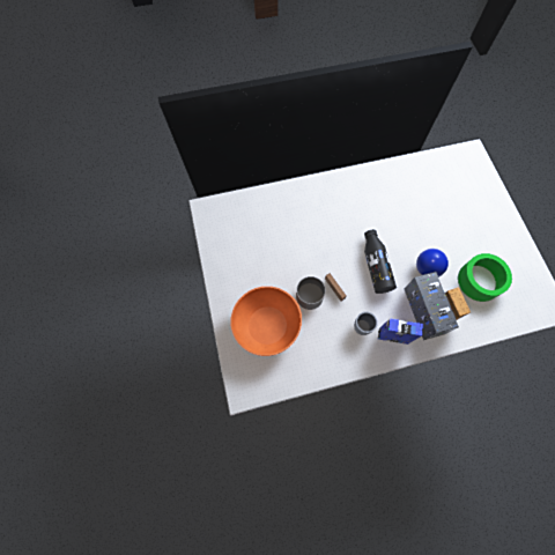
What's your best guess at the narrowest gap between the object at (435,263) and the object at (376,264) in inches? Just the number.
2.2
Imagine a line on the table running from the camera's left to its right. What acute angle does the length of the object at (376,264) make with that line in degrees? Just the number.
81
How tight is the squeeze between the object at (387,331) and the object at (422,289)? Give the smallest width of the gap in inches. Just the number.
1.1
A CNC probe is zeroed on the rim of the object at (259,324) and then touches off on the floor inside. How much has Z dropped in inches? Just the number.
2.0
